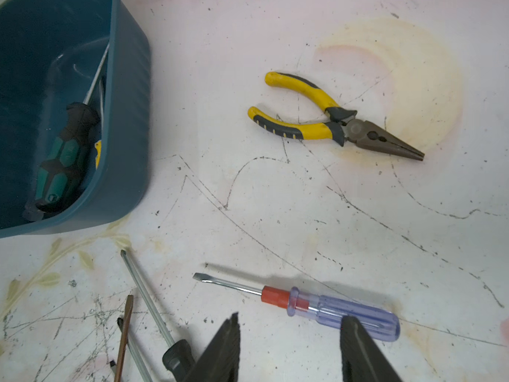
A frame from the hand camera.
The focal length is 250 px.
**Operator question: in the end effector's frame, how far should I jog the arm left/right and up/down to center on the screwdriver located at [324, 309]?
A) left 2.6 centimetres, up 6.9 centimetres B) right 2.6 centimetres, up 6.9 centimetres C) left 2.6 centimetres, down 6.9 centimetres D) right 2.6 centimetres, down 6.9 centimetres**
D)

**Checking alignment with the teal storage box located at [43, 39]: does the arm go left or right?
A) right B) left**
B)

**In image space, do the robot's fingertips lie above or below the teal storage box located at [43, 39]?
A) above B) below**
B)

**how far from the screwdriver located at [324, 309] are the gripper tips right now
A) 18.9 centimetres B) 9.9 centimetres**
B)

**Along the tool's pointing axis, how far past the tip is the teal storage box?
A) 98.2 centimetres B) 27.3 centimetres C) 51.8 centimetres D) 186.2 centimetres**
B)

